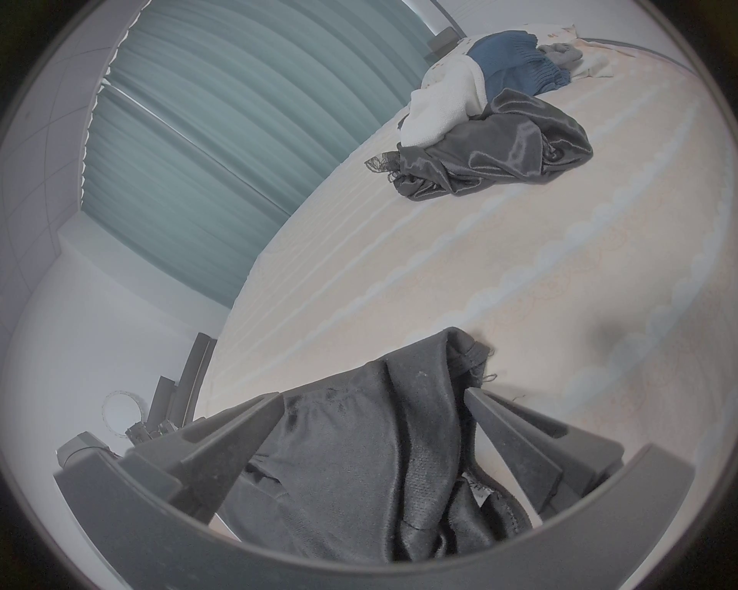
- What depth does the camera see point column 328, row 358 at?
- Around 20.9 cm.
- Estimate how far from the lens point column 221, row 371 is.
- Around 59.1 cm.
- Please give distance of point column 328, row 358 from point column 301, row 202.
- Around 158.9 cm.
